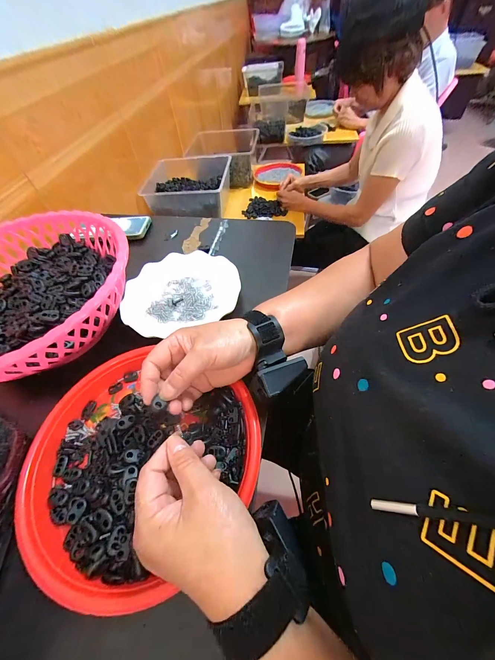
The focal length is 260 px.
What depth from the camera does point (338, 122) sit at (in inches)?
54.77

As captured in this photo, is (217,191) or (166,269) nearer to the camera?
(166,269)

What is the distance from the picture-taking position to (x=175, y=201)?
86.7 cm

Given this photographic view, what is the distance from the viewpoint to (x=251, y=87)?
2030 mm

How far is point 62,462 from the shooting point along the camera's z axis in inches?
11.20

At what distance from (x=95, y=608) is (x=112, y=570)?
2.3 cm

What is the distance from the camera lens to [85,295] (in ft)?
1.143

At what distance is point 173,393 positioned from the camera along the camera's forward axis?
24.6 cm

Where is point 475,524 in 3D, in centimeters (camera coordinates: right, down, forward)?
(10.6, 9.0, 11.9)

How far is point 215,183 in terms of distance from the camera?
0.950m

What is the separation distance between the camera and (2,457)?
0.830 ft

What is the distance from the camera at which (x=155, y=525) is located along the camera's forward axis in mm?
174

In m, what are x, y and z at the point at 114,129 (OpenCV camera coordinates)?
(-0.415, -0.623, 0.797)

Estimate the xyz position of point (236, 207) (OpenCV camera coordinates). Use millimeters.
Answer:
(-45, -527, 1100)

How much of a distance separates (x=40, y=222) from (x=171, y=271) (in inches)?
8.57

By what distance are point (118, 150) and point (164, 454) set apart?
1004 millimetres

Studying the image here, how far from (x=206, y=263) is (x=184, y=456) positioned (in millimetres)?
331

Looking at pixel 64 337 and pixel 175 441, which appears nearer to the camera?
pixel 175 441

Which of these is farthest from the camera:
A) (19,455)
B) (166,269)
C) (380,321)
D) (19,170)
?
(19,170)

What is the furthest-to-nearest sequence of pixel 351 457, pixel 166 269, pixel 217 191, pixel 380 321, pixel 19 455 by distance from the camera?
pixel 217 191 → pixel 166 269 → pixel 19 455 → pixel 380 321 → pixel 351 457

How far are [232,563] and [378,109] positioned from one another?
1.072 m

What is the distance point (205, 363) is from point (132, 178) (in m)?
0.988
